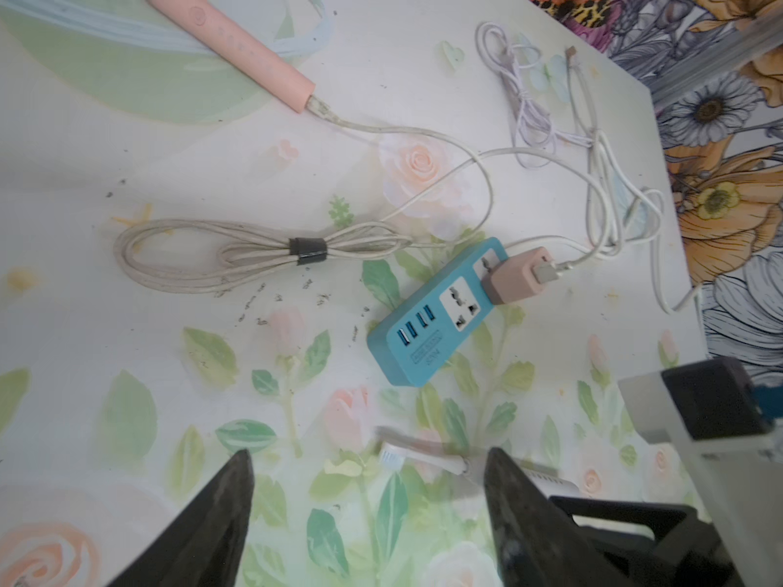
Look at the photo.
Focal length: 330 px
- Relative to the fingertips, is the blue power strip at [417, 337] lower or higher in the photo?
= higher
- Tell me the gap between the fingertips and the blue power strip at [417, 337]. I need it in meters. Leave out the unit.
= 0.166
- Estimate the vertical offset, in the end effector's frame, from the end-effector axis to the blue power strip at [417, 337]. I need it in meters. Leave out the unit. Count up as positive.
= -0.062
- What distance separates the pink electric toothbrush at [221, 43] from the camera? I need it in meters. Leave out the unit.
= 0.244
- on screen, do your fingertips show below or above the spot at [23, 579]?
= above
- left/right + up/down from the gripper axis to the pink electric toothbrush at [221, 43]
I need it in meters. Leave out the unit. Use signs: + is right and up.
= (-0.112, 0.127)
